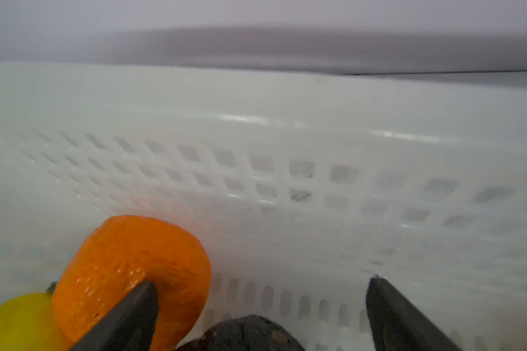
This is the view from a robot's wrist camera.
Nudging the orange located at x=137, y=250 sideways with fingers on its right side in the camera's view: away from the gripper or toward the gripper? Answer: away from the gripper
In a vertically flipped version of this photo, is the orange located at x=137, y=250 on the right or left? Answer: left
